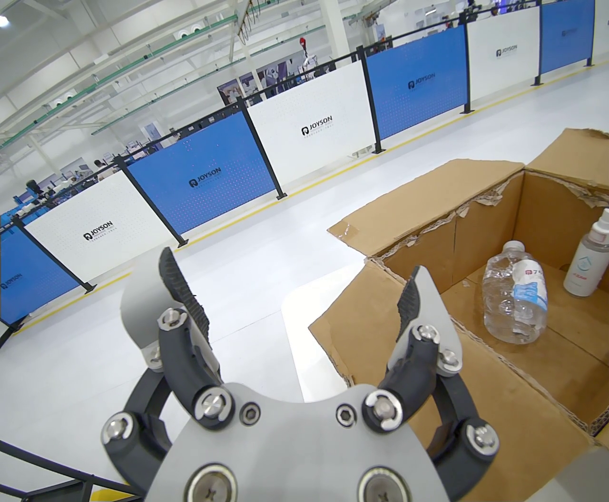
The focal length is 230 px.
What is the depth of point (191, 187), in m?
2.631
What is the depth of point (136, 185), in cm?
249.8
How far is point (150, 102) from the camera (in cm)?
734.6
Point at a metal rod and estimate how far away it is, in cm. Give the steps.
Location: (367, 77)
Opposite edges: (361, 45), (379, 152)
Size in pixels = sqrt((379 - 361)**2 + (152 - 45)**2) = 109 px
Real size ~ 116.0 cm
Depth = focal length * real size / size in pixels = 230 * 116.0 / 109 = 244.8 cm
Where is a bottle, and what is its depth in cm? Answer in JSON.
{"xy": [515, 293], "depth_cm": 31.4}
